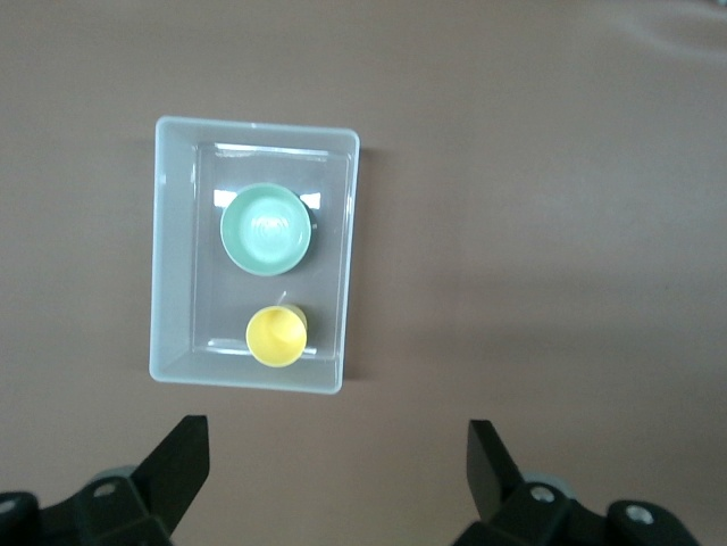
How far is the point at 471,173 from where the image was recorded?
0.624 metres

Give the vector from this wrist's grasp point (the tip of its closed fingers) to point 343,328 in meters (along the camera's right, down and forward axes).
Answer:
(-0.019, 0.001, 0.390)

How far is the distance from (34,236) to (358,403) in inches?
20.76

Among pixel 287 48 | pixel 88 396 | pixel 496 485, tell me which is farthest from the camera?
pixel 88 396

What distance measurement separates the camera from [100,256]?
2.071 feet

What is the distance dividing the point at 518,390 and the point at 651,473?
249mm

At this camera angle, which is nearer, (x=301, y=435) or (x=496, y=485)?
(x=496, y=485)

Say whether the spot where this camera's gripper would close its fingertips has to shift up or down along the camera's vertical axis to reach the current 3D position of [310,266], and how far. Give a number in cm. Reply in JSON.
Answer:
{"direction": "up", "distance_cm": 7.8}

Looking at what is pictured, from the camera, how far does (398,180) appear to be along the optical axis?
0.624m

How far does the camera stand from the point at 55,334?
25.27 inches

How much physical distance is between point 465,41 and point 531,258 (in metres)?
0.318

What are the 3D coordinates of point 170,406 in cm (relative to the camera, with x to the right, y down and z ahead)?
(-29.3, 19.2, 65.3)

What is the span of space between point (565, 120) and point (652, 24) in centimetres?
17.4

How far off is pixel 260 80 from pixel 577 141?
1.491ft

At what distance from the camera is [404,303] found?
25.24 inches

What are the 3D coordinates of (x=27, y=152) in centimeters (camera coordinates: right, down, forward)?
(-47.9, -17.6, 61.6)

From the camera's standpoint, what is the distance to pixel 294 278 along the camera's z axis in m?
0.637

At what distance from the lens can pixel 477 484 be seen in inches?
5.40

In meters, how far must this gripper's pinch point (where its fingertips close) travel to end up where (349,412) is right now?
0.511

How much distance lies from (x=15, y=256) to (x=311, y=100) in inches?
18.99

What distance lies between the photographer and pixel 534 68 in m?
0.611

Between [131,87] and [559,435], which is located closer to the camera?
[131,87]

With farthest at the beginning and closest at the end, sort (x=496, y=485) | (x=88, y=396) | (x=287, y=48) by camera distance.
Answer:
(x=88, y=396) > (x=287, y=48) > (x=496, y=485)

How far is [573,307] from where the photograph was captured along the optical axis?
2.109ft

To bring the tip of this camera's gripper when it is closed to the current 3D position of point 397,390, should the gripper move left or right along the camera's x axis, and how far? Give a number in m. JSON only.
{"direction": "right", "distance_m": 0.055}

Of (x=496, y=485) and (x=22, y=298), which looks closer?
(x=496, y=485)

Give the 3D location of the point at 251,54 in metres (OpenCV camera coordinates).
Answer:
(-0.160, -0.310, 0.606)
